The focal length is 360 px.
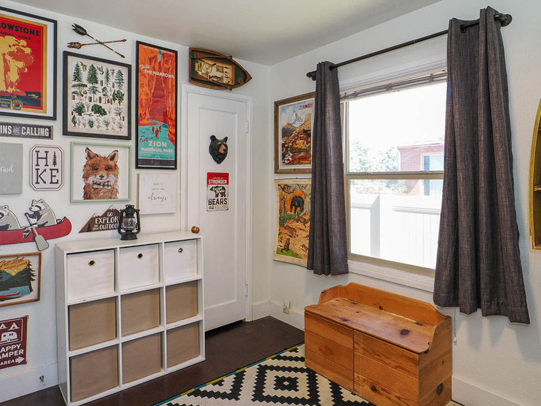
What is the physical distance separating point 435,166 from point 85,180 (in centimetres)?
238

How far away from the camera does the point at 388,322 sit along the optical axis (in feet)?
7.97

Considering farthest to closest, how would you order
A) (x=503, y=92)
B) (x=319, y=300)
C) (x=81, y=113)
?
(x=319, y=300)
(x=81, y=113)
(x=503, y=92)

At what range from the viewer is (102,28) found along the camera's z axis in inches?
97.9

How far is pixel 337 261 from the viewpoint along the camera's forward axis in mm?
2822

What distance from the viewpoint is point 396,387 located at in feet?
7.10

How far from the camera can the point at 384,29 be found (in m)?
2.57

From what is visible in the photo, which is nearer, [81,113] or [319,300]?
[81,113]

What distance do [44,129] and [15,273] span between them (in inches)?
36.8

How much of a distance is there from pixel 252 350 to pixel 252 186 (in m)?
1.42

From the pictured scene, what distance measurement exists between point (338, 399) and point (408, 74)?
2149mm

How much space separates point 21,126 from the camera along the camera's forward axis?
220cm

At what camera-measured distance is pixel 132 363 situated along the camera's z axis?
2.45 meters

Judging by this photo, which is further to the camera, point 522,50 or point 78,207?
point 78,207

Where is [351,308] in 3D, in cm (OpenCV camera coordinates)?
(57, 75, 268)

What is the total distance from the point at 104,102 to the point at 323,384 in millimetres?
2472

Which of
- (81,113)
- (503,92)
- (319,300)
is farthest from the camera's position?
(319,300)

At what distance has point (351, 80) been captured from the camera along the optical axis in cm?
278

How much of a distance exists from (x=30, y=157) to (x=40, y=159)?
0.06m

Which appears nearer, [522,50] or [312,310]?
[522,50]

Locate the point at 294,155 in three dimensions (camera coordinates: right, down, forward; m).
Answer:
(0.21, -0.44, 3.30)

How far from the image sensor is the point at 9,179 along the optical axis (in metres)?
2.16

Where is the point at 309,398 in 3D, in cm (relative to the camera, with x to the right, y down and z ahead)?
(23, 119, 233)
